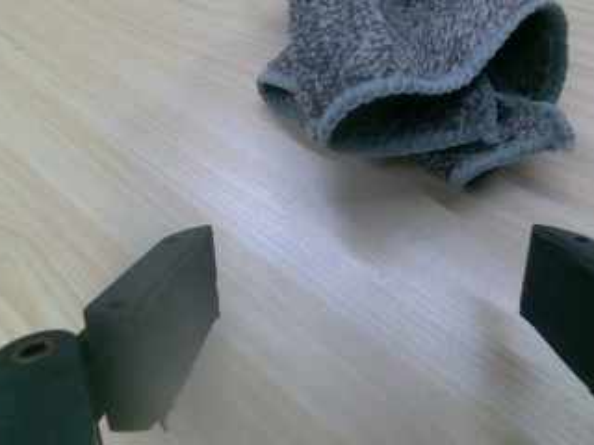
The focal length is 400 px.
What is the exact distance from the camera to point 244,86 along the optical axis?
7.28 inches

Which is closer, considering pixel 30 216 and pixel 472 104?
pixel 472 104

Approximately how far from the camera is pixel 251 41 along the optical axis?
0.199m

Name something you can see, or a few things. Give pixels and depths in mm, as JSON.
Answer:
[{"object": "cloth", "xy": [424, 84], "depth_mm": 100}]

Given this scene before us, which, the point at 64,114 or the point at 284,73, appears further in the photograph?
the point at 64,114

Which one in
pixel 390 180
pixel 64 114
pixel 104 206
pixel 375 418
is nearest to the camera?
pixel 375 418

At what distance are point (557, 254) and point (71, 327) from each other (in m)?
0.151

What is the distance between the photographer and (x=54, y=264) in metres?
0.160

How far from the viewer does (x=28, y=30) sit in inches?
9.51

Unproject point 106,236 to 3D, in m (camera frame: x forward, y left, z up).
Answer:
(0.161, 0.073, -0.005)

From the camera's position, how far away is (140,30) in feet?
0.724

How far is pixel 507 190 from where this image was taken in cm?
13.5

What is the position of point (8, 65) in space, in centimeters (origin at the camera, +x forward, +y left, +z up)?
(22.9, 15.3, 8.4)

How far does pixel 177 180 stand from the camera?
0.167m

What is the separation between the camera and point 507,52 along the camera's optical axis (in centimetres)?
13.6

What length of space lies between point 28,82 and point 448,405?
24.3cm

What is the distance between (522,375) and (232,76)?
0.166 m

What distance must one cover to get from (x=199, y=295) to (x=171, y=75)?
0.144 metres
